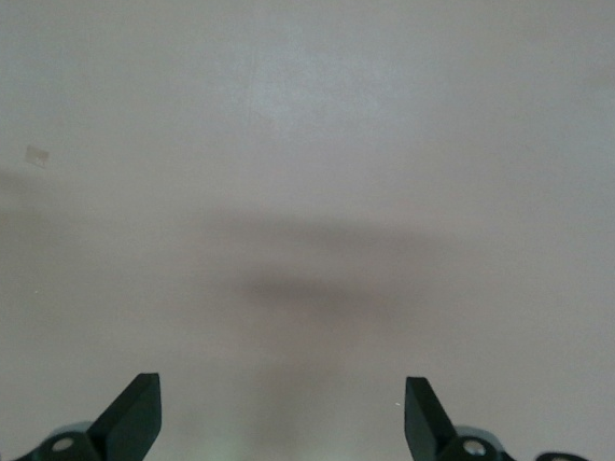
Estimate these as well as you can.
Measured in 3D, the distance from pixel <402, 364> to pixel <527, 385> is 0.195 m.
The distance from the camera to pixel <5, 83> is 0.542 m.
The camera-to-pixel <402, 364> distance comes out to 0.615 m.
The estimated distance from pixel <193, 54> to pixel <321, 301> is 0.371 m.
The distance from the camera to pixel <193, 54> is 0.532 m.
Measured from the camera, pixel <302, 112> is 0.545 m away.
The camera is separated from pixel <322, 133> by 0.550 m.
